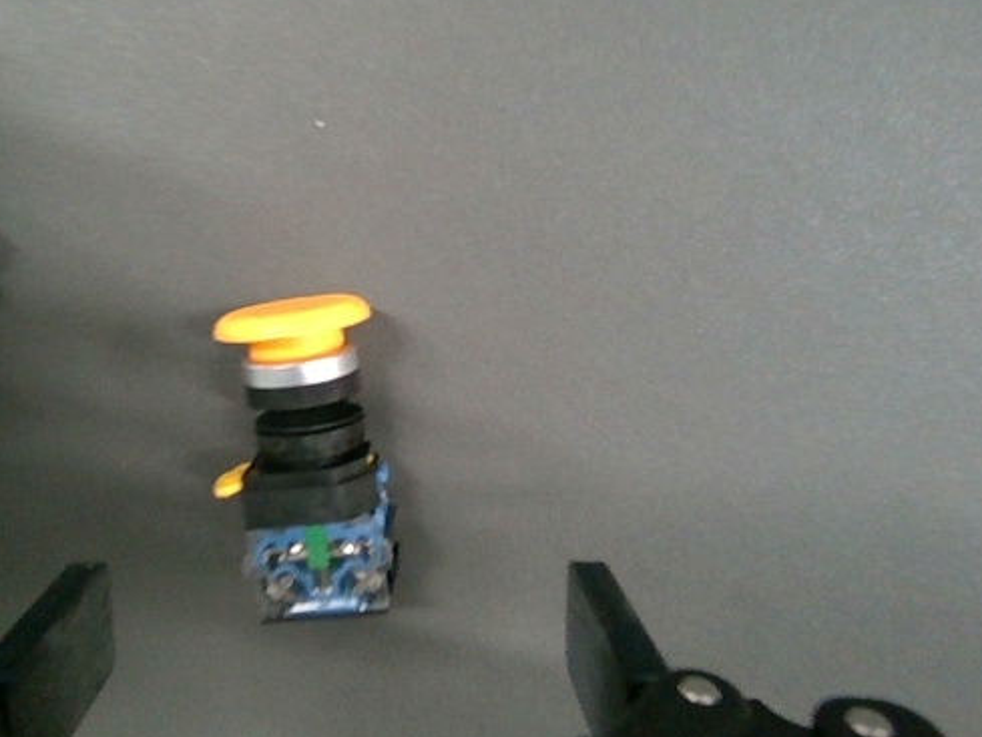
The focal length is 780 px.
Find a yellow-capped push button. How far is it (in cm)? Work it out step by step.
Location: (300, 328)
Edge pixels: (222, 342), (367, 317)
Size in pixels = √((367 - 222)² + (342 - 317)²) = 147 px
Physical size ≈ 3.5 cm
Depth = focal length · physical size / size in pixels = 780 · 3.5 / 147 = 18.6 cm
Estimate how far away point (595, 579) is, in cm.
13.9
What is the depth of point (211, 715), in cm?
22.6
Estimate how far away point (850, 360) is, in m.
0.202
